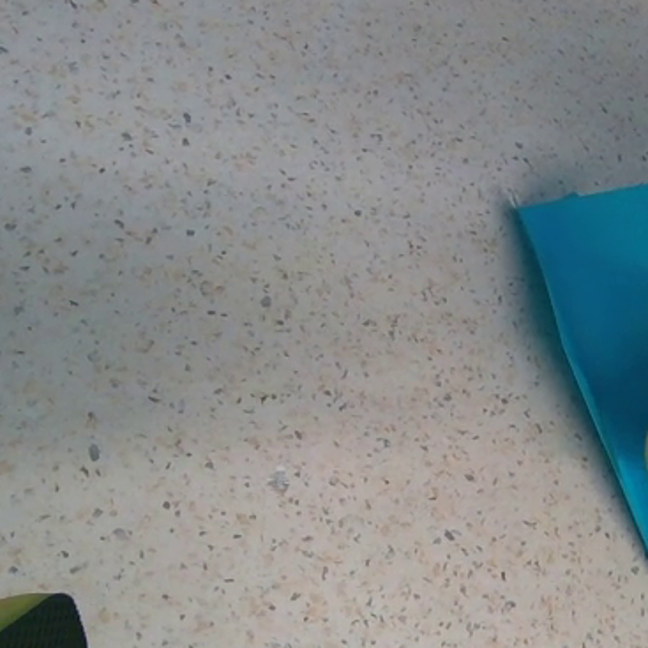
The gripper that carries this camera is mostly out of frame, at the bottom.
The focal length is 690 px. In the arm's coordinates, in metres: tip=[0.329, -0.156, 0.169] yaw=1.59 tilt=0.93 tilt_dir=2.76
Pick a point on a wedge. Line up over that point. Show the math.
Wedge: at (608, 311)
Where the gripper would land: (194, 631)
Error right in the image ≈ 0.172 m
Error up in the image ≈ 0.146 m
Image right, in the arm's axes = (cos(yaw), sin(yaw)) = (cos(1.59), sin(1.59)) = (-0.019, 1.000)
Image up, in the arm's axes = (-sin(yaw), cos(yaw)) = (-1.000, -0.019)
Move = error right × image right + error up × image up = 0.172 × (-0.019, 1.000) + 0.146 × (-1.000, -0.019) = (-0.149, 0.169) m
Target = tip + move = (0.329, -0.156) + (-0.149, 0.169) = (0.180, 0.013) m
Distance to move = √((-0.149)² + 0.169²) = 0.225 m
Lined up before the move (within 0.02 m)? 0.225 ≥ 0.02, so no
